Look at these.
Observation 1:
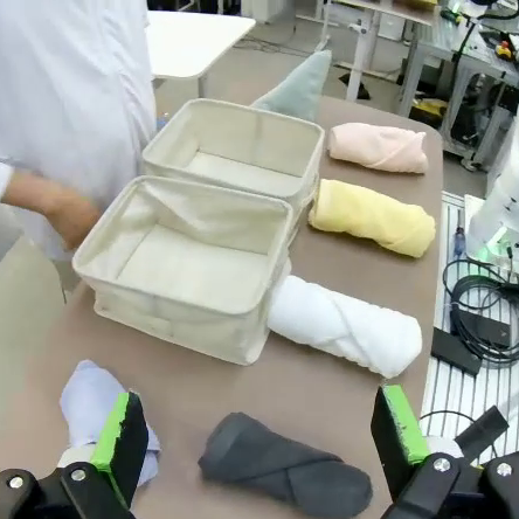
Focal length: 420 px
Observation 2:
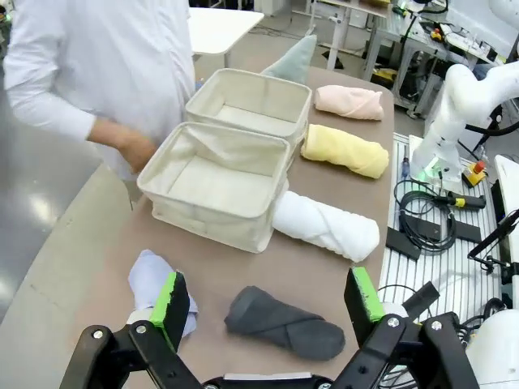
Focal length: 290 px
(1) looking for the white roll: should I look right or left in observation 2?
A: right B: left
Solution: A
